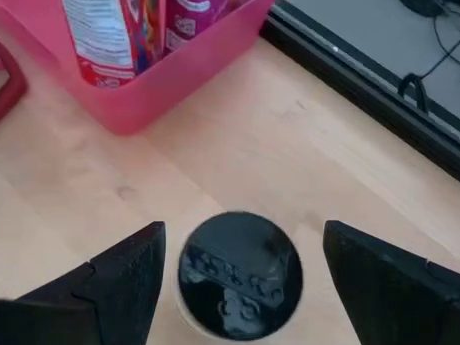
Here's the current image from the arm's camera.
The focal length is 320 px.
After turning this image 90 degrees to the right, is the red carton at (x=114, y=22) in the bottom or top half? top
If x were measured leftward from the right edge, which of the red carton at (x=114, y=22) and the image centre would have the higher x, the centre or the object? the object
